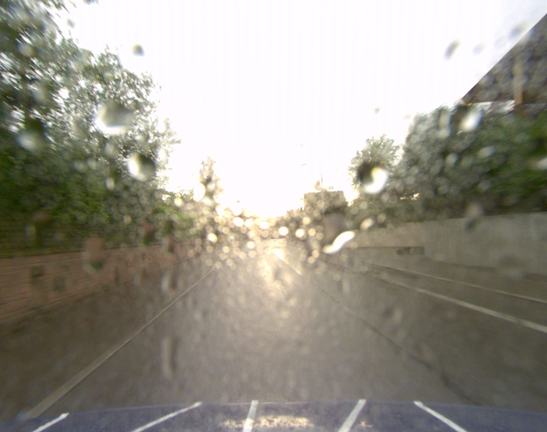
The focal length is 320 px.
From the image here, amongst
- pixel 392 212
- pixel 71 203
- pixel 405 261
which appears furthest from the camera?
pixel 392 212

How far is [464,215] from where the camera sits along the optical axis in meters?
13.7

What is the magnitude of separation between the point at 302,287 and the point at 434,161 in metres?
7.79

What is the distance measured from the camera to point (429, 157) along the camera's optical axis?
483 inches

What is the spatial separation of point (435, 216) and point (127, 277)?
12810mm

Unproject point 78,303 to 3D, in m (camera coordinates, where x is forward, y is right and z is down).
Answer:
(7.65, -5.00, 2.22)

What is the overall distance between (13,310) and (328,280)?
29.8ft

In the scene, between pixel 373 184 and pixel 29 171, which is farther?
pixel 373 184

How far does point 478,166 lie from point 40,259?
12.9m

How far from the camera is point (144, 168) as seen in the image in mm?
13511

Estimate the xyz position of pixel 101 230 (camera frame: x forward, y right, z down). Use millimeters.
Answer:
(9721, -5471, 466)

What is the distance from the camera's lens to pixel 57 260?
704cm

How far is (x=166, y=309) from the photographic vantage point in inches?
287

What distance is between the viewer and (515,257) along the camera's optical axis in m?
9.67

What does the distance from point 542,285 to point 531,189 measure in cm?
278

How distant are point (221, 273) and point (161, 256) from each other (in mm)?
3290

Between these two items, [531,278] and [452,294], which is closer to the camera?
[531,278]

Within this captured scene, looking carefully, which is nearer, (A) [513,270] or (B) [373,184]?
(A) [513,270]

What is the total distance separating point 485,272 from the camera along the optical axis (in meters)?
10.6

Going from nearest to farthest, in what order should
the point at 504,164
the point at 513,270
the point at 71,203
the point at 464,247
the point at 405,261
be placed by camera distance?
the point at 71,203 < the point at 513,270 < the point at 504,164 < the point at 464,247 < the point at 405,261

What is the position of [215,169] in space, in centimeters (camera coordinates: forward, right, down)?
(6002, -1124, -844)

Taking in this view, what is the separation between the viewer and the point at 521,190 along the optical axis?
9.60 metres

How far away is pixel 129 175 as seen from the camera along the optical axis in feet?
42.7
